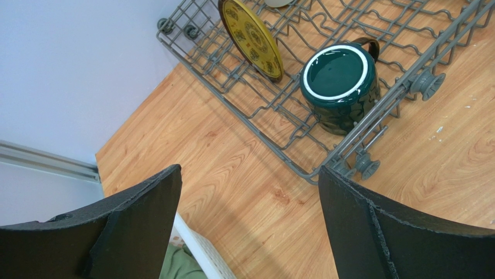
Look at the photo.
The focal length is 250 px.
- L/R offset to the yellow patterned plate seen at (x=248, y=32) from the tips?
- 0.006 meters to the left.
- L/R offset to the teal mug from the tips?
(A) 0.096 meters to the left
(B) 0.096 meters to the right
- B
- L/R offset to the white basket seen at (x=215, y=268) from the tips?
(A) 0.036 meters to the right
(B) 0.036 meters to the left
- B
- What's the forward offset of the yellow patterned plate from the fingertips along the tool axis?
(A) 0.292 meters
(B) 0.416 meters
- A
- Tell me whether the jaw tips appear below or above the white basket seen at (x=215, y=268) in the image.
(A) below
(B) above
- B
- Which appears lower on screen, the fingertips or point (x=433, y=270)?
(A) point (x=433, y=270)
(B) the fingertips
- A
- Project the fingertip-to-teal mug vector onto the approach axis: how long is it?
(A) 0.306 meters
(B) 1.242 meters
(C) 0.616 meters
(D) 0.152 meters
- D
